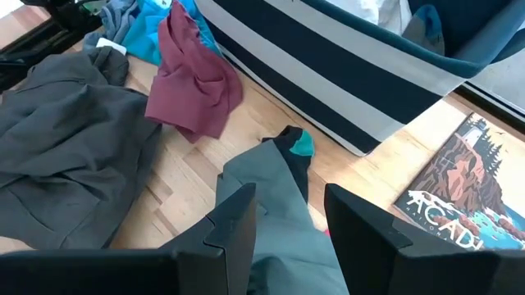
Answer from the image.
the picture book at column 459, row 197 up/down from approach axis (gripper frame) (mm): 146 down
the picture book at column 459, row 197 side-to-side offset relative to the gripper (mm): 270 right
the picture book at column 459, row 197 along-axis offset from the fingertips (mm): 239
